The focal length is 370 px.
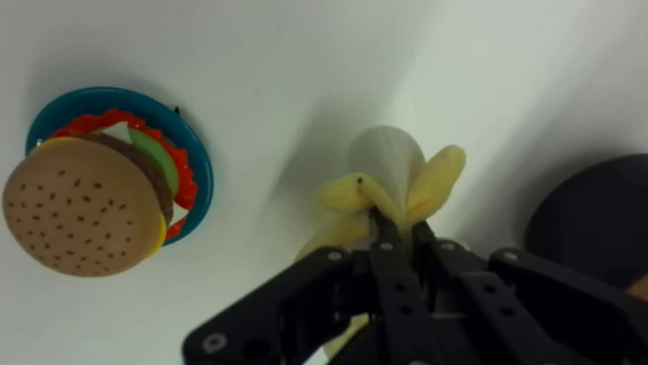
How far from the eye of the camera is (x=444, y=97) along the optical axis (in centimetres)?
21.5

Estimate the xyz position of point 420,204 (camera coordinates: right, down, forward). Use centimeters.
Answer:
(3.8, 0.8, 14.9)

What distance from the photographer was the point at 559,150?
0.234 metres

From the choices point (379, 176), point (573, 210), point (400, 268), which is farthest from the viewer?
point (573, 210)

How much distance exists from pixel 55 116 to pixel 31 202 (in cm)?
6.0

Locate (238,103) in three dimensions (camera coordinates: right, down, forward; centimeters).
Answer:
(-4.8, -4.4, 20.7)

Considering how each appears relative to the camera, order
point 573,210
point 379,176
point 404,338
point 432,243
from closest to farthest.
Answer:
point 404,338 < point 432,243 < point 379,176 < point 573,210

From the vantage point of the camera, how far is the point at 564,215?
0.706 ft

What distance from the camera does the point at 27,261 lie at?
24.0 cm

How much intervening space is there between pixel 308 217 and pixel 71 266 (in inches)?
5.03

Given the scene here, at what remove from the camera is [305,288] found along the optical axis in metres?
0.104

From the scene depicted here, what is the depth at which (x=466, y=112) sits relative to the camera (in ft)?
0.720

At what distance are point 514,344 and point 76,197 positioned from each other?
163mm

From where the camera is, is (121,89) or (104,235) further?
(121,89)

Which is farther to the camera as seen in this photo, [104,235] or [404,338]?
[104,235]

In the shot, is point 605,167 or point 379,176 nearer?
point 379,176

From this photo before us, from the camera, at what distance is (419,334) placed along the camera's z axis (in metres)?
0.080

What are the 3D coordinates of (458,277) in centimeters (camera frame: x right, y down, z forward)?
(3.7, 2.6, 10.4)

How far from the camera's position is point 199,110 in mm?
207

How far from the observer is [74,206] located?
0.154 m

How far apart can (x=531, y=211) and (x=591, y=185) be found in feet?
0.143

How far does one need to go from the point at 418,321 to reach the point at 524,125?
184 mm

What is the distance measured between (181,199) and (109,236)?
4.4cm
